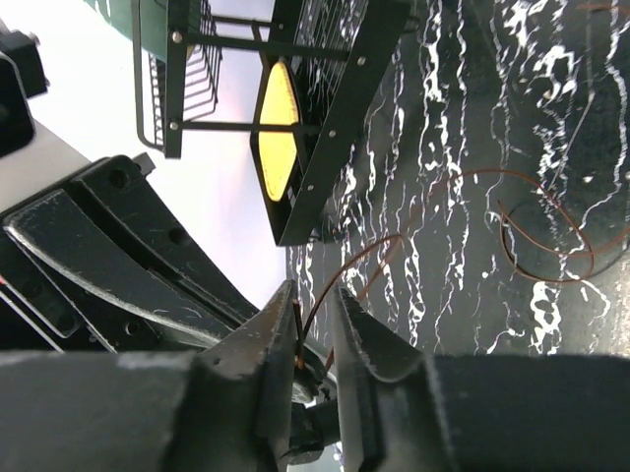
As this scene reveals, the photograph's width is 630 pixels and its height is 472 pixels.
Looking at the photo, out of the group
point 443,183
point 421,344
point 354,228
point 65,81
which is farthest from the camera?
point 65,81

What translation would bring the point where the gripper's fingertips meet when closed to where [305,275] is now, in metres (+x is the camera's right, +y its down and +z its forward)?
(-0.023, 0.047, 0.575)

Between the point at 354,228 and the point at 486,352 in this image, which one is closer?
the point at 486,352

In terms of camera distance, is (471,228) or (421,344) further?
(421,344)

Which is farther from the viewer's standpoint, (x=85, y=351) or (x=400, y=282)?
(x=400, y=282)

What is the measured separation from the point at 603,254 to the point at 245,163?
653mm

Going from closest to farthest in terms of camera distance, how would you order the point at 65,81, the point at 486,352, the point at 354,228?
the point at 486,352
the point at 354,228
the point at 65,81

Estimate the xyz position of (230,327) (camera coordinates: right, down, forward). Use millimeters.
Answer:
(-33, 33, 144)

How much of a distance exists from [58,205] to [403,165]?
1.283 ft

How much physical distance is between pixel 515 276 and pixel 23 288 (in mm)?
356

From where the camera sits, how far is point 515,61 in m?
0.332

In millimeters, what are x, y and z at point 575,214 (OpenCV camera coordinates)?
(201, -20, 299)

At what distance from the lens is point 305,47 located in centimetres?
38.3

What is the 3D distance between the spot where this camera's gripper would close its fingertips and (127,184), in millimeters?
87

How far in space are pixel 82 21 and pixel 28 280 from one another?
0.682 meters

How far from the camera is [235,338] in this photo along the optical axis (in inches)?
3.54

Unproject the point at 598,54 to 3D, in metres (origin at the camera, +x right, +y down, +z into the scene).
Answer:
(0.203, -0.135, 0.277)

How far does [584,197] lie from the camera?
293 mm

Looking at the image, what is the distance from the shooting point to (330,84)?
0.593 meters

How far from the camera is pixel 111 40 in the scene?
2.137 feet

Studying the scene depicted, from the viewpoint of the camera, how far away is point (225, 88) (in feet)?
2.474

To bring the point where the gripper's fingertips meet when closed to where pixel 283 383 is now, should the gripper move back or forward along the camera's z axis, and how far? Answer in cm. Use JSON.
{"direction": "back", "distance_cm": 6.0}

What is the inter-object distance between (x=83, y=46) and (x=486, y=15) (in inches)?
24.62

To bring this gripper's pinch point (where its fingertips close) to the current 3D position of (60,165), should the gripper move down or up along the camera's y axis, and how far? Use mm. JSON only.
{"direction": "up", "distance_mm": 50}

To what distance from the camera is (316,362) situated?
150 mm

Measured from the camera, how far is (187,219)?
2.500 feet

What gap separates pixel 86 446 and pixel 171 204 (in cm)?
76.6
